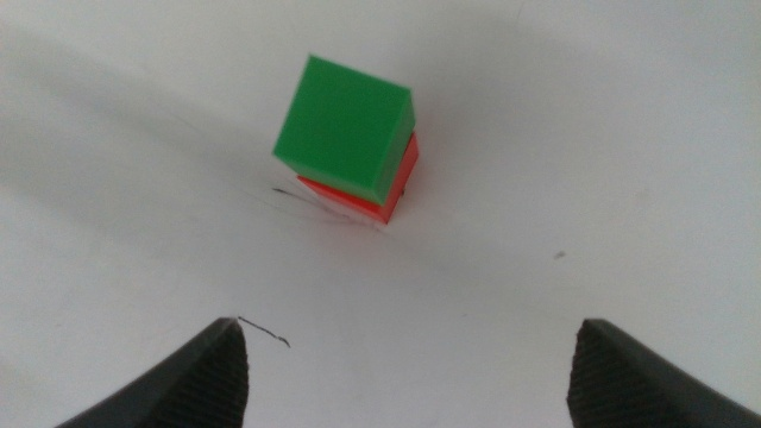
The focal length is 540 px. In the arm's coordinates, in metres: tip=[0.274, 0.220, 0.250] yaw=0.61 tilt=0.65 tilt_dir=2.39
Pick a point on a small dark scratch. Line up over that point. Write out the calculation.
Small dark scratch: pixel (264, 331)
Going straight down, the gripper lands at: (446, 362)
Error right in the picture ≈ -0.116 m
Error up in the picture ≈ 0.019 m
Picture right, in the arm's axes = (cos(yaw), sin(yaw)) = (cos(0.61), sin(0.61)) = (0.820, 0.573)
Picture up, in the arm's axes = (-sin(yaw), cos(yaw)) = (-0.573, 0.820)
Move = error right × picture right + error up × picture up = -0.116 × (0.820, 0.573) + 0.019 × (-0.573, 0.820) = (-0.106, -0.051) m
Target = tip + move = (0.274, 0.220) + (-0.106, -0.051) = (0.168, 0.169) m
Distance to move = √((-0.106)² + (-0.051)²) = 0.118 m
Lined up before the move (within 0.02 m)? 0.118 ≥ 0.02, so no
